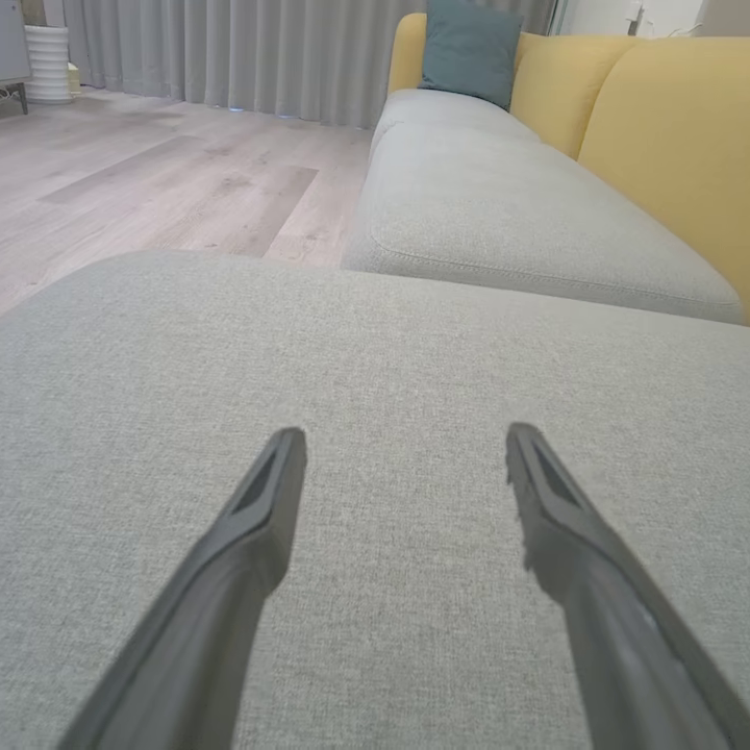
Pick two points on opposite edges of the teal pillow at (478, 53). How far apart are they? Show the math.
Actual size ≈ 43.3 cm
Endpoints: (425, 46), (514, 59)
Size in the image = √((514 − 425)² + (59 − 46)²) = 90 px
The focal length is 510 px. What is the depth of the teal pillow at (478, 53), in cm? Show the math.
Distance = focal length × actual size ÷ size in the image = 510 × 43.3 ÷ 90 = 245.4 cm
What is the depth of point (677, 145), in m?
0.997
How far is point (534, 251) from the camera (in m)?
0.669
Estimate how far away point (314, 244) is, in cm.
154.7
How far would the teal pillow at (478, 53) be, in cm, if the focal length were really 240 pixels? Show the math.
Distance = focal length × actual size ÷ size in the image = 240 × 43.3 ÷ 90 = 115.5 cm
